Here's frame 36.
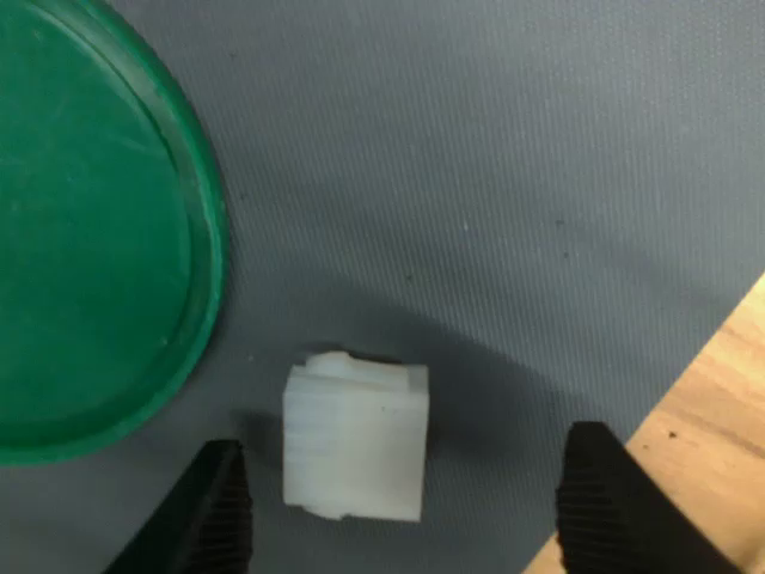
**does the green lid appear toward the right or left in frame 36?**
left

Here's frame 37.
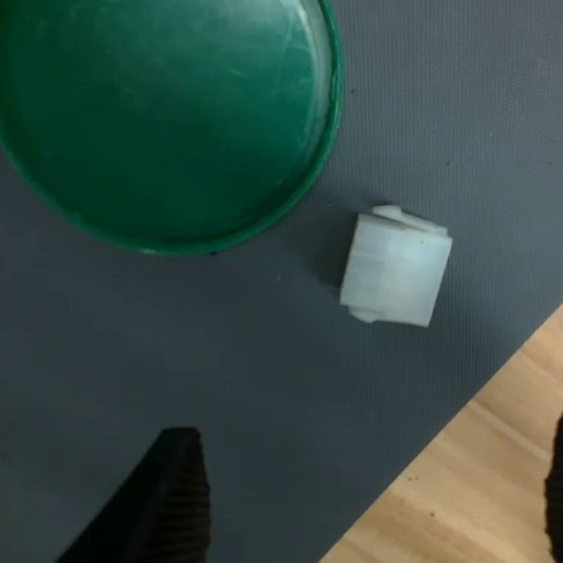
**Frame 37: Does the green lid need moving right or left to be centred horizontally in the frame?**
right

